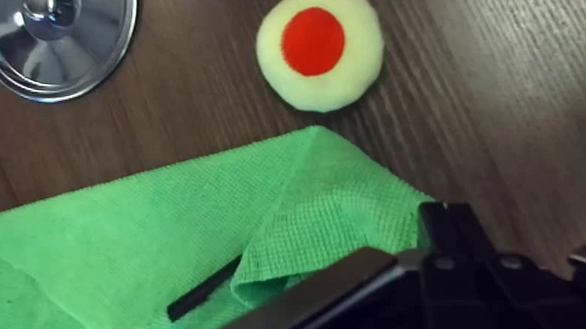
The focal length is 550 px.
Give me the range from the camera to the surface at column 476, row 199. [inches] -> 9.4in
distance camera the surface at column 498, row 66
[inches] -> 9.3in
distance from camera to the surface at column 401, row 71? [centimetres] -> 25.2cm
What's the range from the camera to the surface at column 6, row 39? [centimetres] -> 32.1cm
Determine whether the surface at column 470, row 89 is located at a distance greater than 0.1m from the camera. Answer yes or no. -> yes
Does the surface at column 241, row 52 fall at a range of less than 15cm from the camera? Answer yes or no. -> no
